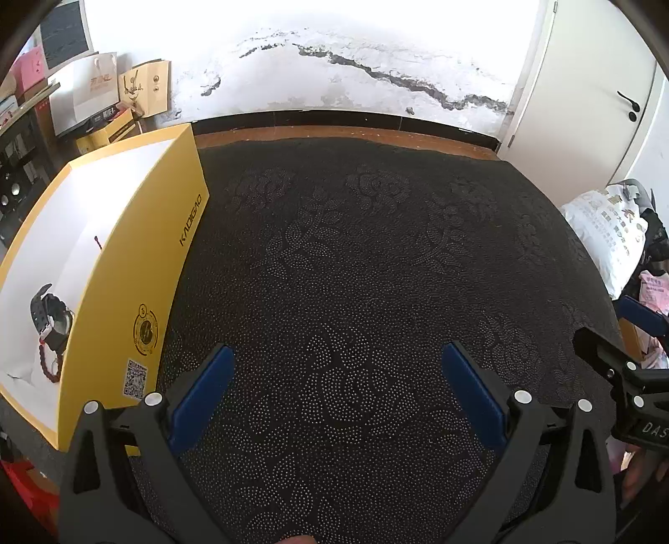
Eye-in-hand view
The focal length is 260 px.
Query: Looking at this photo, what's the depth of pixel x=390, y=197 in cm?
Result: 32.1
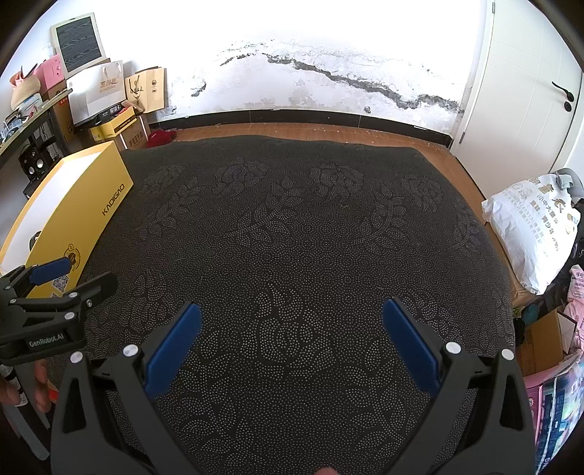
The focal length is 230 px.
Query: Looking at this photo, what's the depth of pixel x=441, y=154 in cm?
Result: 133.6
